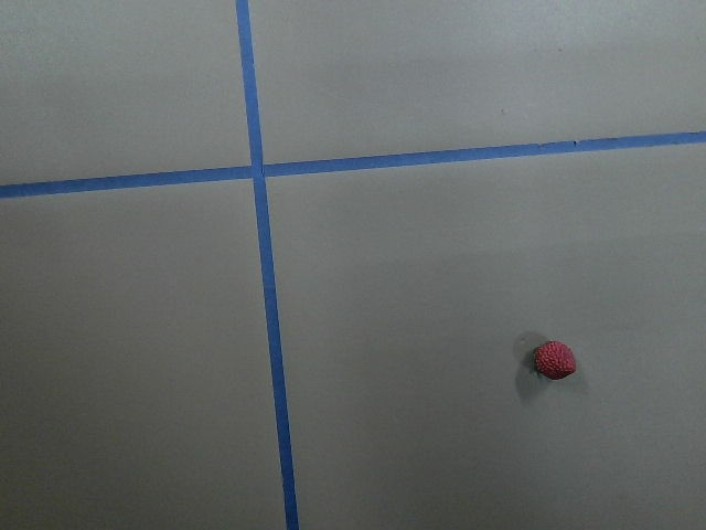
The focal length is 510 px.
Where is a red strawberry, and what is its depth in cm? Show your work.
Pixel: (555, 361)
Edge pixels: (555, 341), (555, 379)
Span in pixels = 379 - 341 = 38 px
Real span ≈ 3.0 cm
Distance from the camera = focal length * real span / span in pixels = 510 * 3.0 / 38 = 40.3 cm
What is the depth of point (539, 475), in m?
0.436
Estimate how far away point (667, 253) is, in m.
0.440
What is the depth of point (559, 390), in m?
0.436
